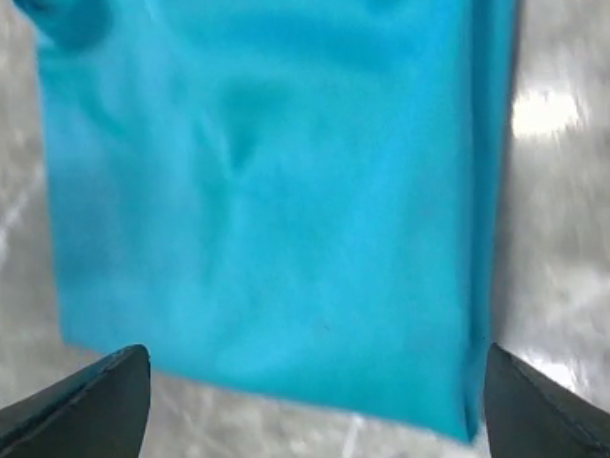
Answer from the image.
### can u tell if the fabric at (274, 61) is left or right of gripper
left

### Distance the end effector must still advance to come level with the fabric, in cm? Leave out the unit.
13.5

